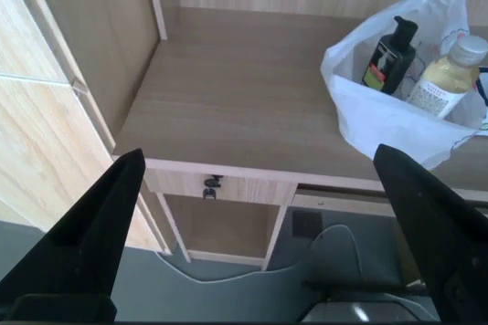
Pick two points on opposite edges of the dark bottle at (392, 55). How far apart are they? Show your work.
True size ~ 6.4 cm
Edges: (377, 48), (410, 64)
Size in pixels = sqrt((410 - 377)**2 + (64 - 48)**2) = 37 px
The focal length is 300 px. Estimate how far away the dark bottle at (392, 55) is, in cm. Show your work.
Depth = focal length * true size / size in pixels = 300 * 6.4 / 37 = 51.9 cm
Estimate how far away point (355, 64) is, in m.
0.61
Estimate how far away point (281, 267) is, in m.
1.10
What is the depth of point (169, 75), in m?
0.62
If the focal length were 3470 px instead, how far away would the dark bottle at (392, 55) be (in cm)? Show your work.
Depth = focal length * true size / size in pixels = 3470 * 6.4 / 37 = 600.2 cm
